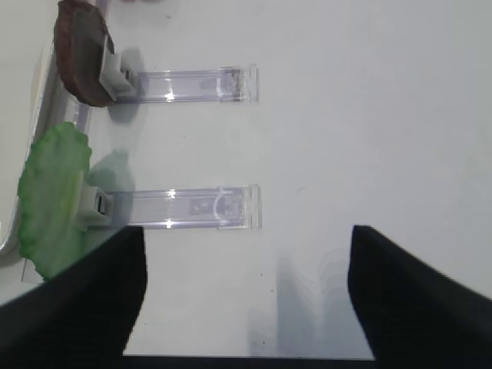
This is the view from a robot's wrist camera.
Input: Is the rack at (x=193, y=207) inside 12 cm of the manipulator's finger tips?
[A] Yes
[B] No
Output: [B]
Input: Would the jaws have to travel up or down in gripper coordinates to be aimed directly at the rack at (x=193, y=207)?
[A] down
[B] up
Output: [A]
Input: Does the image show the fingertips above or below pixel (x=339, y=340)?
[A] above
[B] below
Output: [A]
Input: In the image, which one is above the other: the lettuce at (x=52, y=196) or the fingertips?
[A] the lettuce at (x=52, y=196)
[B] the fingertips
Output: [A]
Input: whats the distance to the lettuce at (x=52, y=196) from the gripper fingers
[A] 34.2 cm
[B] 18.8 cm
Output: [B]
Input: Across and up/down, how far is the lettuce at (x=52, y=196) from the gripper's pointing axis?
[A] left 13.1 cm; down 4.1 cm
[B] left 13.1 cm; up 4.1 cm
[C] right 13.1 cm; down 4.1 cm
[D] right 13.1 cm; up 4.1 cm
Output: [A]
